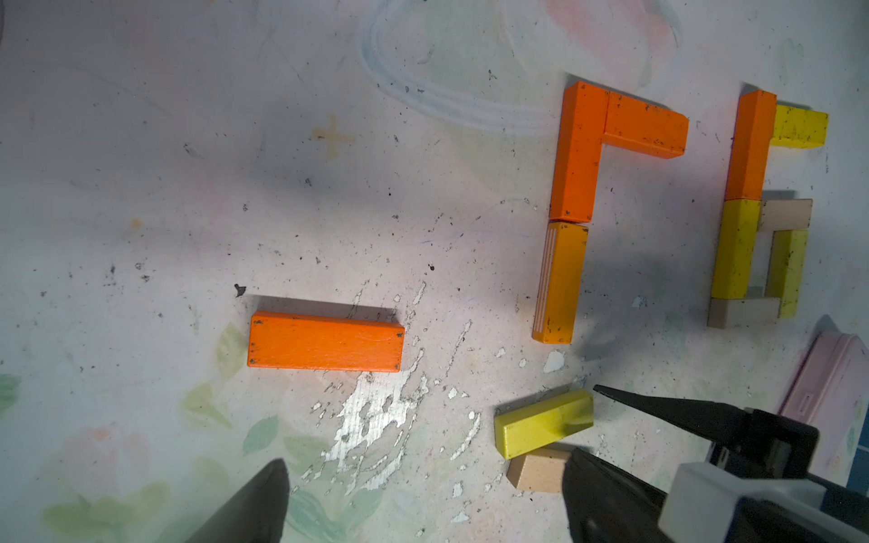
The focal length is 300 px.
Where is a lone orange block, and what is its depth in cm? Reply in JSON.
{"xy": [326, 340], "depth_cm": 18.3}
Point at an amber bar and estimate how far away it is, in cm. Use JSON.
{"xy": [562, 282], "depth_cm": 23.2}
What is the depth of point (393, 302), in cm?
20.6
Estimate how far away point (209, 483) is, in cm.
18.5
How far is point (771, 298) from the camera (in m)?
0.319
